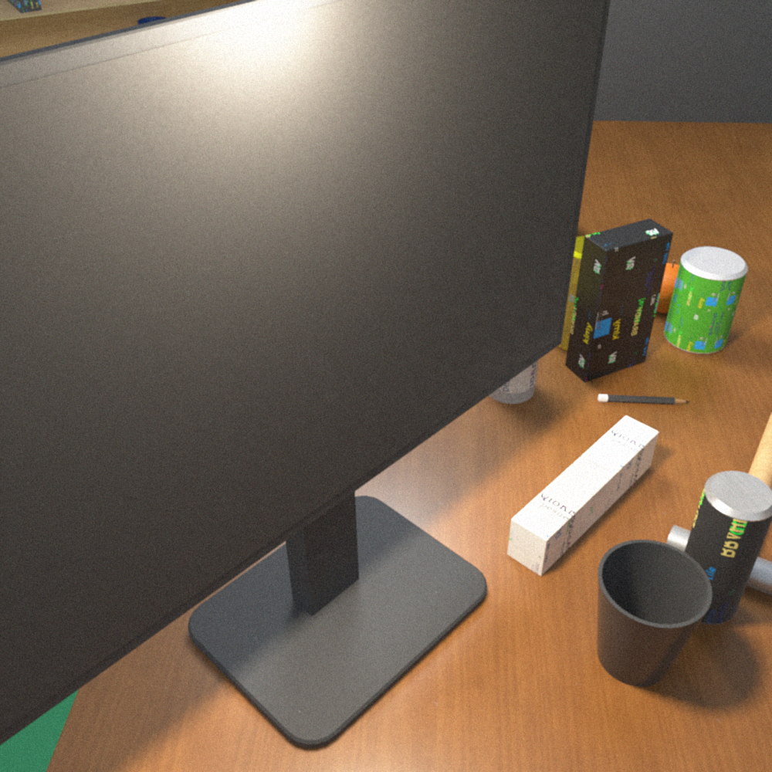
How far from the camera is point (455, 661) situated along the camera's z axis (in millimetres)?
680

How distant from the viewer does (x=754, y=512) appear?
2.049 feet

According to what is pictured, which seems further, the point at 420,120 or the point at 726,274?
the point at 726,274

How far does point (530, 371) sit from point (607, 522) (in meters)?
0.197

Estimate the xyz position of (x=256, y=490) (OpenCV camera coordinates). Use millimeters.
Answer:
(-86, 70, 560)

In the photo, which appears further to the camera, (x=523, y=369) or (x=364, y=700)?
(x=523, y=369)

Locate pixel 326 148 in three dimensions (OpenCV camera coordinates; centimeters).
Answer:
(-3.4, -13.4, 47.3)

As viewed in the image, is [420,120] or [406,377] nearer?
[420,120]

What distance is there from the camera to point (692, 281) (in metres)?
0.961

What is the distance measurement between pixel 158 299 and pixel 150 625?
0.229 meters

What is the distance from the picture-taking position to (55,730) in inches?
60.99

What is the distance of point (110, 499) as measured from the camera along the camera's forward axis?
46.8 cm

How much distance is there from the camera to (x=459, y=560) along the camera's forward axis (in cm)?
75.0

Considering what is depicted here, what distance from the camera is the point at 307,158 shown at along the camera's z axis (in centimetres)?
46.6

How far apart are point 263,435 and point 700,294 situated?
623 millimetres

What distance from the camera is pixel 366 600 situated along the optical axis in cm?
71.7

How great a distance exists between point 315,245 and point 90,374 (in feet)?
0.503
